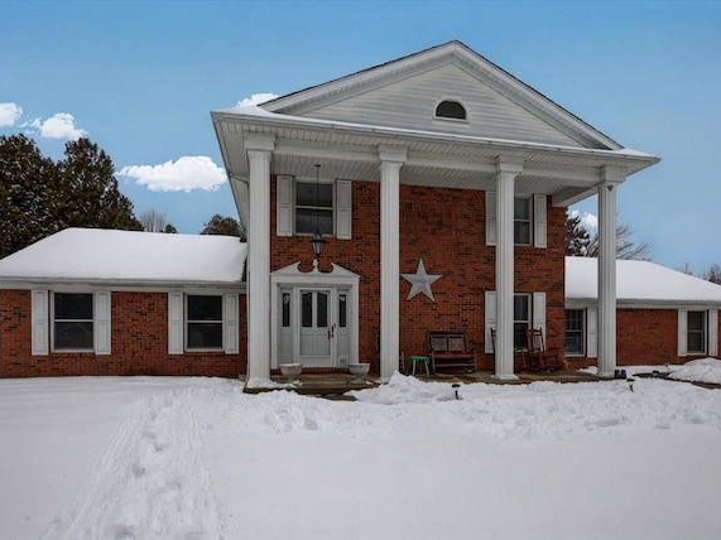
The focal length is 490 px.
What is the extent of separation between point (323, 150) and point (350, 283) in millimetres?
3483

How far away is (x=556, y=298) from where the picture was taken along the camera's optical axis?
13.9 metres

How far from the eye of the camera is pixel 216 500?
429 centimetres

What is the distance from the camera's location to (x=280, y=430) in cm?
657

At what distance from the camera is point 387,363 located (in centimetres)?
1067

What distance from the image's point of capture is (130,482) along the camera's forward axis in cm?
471

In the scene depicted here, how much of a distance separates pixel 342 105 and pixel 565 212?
7.41 metres

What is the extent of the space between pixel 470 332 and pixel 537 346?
1917mm

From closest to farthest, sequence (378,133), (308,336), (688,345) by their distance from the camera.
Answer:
(378,133), (308,336), (688,345)

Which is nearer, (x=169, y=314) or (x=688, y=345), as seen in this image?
(x=169, y=314)

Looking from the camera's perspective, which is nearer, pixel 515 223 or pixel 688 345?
pixel 515 223

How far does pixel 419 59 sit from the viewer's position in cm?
1173

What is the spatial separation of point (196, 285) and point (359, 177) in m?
5.22

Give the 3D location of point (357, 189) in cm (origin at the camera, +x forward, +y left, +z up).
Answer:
(1280, 6, 209)

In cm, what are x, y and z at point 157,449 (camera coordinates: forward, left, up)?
(580, 238, -211)

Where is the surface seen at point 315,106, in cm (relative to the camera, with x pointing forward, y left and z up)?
(1117, 103, 372)

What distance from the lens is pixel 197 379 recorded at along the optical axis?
487 inches

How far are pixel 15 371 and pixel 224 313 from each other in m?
5.24

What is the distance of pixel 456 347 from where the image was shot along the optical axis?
1292 centimetres

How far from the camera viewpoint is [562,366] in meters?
13.4

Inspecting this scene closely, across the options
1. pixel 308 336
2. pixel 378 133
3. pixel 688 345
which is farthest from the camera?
pixel 688 345

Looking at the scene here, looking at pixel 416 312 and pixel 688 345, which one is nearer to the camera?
pixel 416 312

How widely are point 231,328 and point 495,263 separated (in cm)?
735
